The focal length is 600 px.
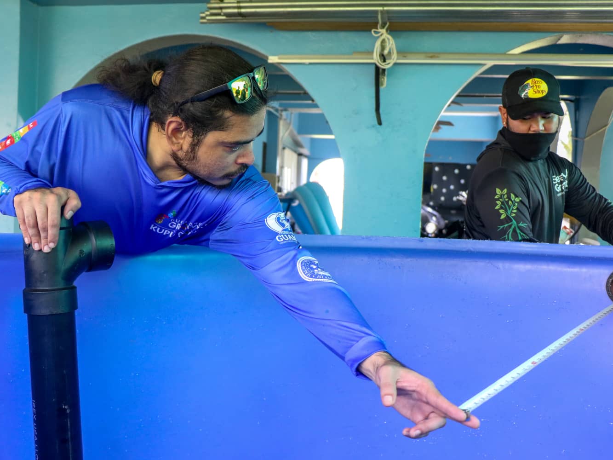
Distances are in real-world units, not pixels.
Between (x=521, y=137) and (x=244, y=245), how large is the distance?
1.36 m

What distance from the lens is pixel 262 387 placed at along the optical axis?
1385mm

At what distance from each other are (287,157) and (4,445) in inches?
587

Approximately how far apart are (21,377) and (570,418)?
120 cm

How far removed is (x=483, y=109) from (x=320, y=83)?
354 inches

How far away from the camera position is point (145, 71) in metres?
1.47

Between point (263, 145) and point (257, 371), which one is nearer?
point (257, 371)

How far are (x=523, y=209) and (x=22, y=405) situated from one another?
1668 mm

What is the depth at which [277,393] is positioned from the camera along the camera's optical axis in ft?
4.55

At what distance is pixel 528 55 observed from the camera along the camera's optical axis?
12.3ft

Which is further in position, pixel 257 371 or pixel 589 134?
pixel 589 134

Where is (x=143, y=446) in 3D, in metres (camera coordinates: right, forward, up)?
(-0.37, 1.36, -0.49)

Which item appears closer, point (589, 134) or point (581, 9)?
point (581, 9)

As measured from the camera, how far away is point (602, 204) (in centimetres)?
246

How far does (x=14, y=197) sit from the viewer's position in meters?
1.15

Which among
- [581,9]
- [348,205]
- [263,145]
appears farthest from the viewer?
[263,145]

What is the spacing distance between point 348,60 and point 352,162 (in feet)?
2.20

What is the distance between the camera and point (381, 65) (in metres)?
3.73

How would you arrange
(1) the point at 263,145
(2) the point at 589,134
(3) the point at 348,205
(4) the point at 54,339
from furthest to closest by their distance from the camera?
(1) the point at 263,145, (2) the point at 589,134, (3) the point at 348,205, (4) the point at 54,339

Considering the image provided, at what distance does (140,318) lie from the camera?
1.36 metres

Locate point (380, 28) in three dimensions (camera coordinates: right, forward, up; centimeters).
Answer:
(46, 370, 125)

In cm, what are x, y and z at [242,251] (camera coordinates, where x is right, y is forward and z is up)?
(-15, 139, -5)

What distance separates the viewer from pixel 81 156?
1.38 meters
